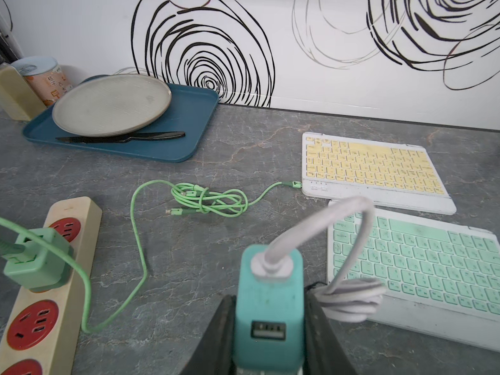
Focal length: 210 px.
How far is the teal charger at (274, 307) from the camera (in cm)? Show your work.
True size ≈ 2.5 cm
Edge pixels: (236, 306), (303, 309)
Apparent size = √((303 − 236)² + (309 − 306)²) = 67 px
Distance from the camera = focal length × true size / apparent size = 210 × 2.5 / 67 = 7.8 cm
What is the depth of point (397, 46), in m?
0.416
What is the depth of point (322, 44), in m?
0.424
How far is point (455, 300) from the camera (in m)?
0.254
